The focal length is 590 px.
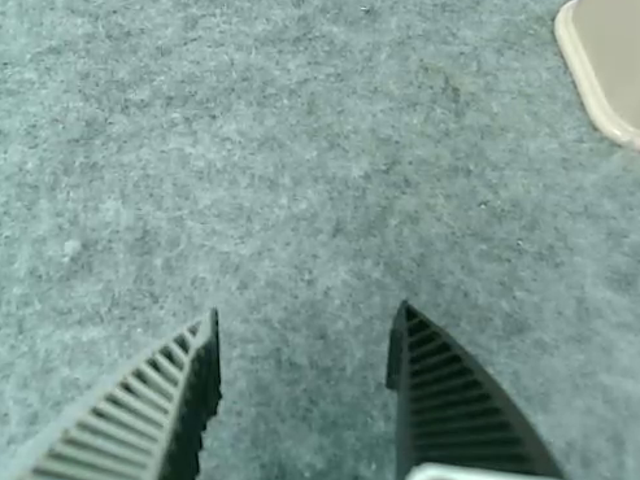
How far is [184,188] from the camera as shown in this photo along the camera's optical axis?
16.9cm

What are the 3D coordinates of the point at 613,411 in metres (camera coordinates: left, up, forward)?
(-0.077, -0.045, 0.165)

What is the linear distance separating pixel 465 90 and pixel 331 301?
0.084 metres

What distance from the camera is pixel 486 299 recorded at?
6.68 inches

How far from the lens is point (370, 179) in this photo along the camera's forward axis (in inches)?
6.98

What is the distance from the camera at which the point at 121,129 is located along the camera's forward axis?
0.173 metres

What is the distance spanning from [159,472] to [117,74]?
135mm

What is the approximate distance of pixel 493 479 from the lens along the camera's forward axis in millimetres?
79

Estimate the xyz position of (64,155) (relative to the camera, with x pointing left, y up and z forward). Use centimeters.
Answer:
(7.5, 2.5, 16.7)

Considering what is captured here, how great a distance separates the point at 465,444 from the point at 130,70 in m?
0.147

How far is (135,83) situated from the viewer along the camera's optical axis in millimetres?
179

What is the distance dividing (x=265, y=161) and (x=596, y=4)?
11.4 cm

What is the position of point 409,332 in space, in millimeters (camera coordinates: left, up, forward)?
(-17, -18, 119)

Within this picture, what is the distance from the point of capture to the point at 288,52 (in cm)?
19.0

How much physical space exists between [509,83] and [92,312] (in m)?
0.146

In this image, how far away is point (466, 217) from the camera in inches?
6.98

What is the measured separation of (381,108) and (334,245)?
0.161 ft

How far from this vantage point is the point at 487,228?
17.7 cm

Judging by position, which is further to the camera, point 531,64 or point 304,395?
point 531,64

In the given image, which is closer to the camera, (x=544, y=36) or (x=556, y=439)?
(x=556, y=439)
